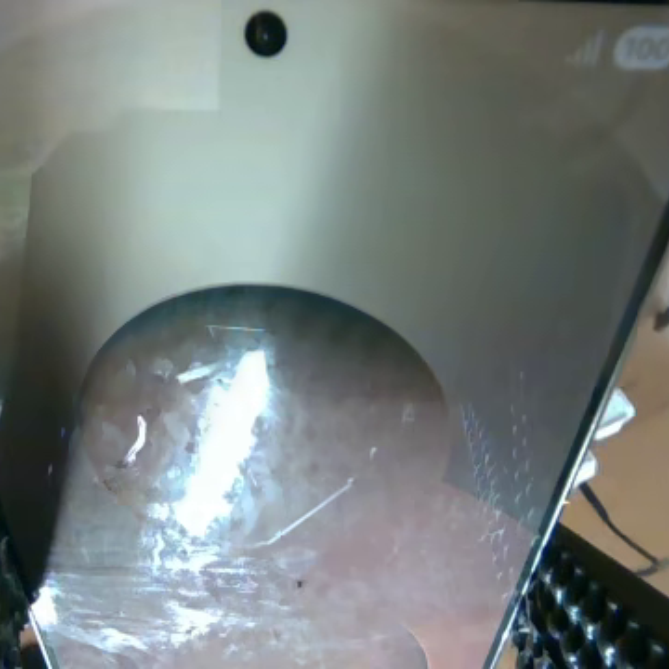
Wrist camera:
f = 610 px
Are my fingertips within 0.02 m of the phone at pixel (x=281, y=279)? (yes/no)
No.
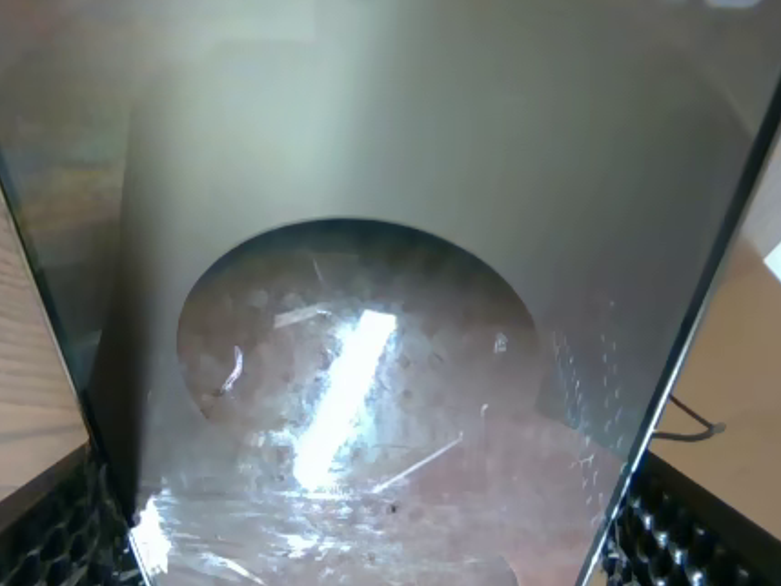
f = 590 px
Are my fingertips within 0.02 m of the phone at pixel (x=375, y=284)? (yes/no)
No.
